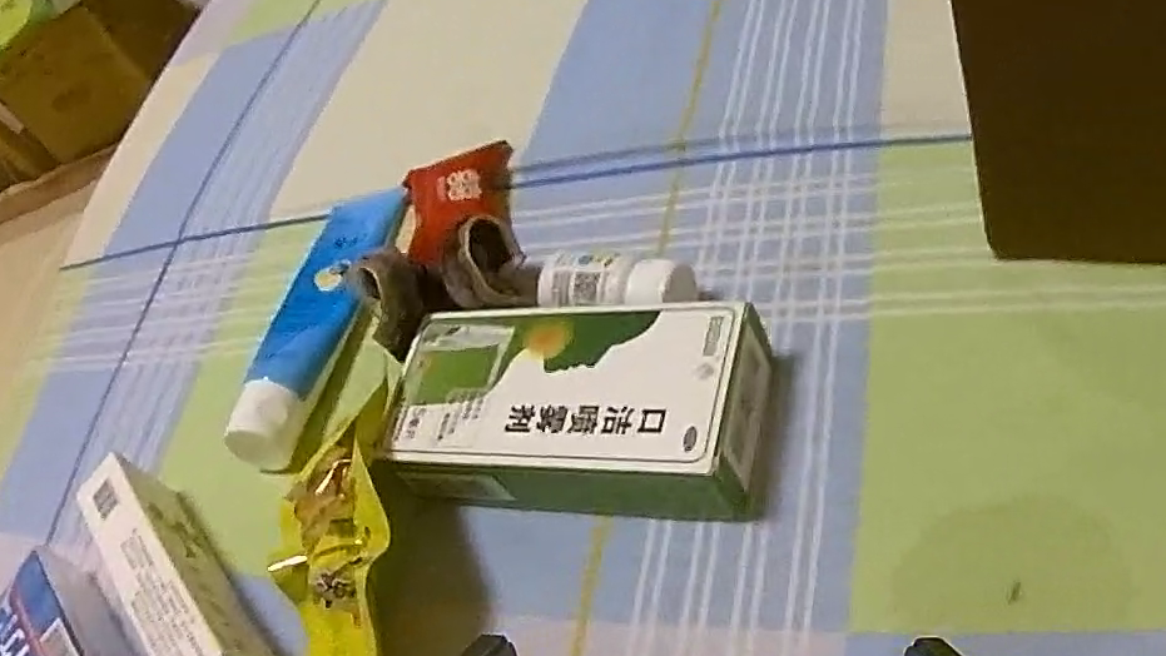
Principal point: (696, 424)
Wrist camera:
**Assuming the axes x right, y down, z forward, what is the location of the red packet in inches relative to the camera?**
(-3.6, -3.8, 13.7)

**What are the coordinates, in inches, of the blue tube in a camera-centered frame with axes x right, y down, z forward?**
(-6.1, -1.4, 13.3)

